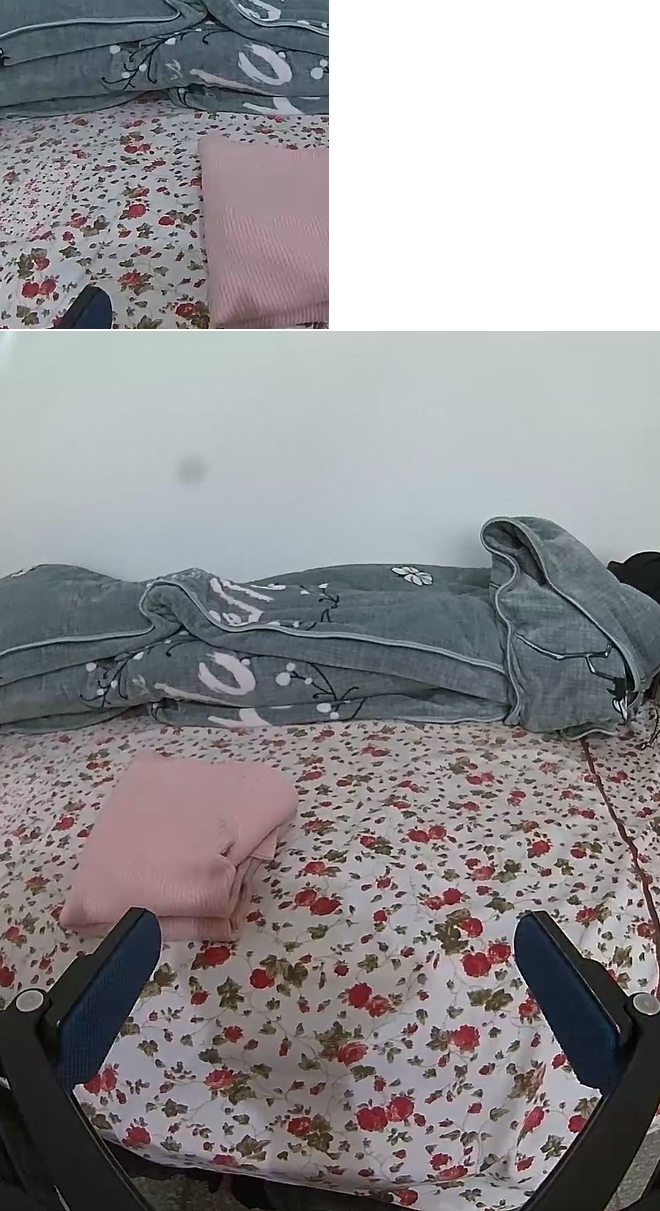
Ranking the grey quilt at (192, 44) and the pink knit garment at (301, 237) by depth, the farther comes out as the grey quilt.
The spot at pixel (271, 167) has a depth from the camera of 41 cm.
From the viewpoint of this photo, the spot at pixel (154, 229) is 43 cm away.
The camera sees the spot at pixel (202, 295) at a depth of 34 cm.
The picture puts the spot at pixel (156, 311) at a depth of 33 cm.
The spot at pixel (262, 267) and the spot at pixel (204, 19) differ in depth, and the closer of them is the spot at pixel (262, 267).
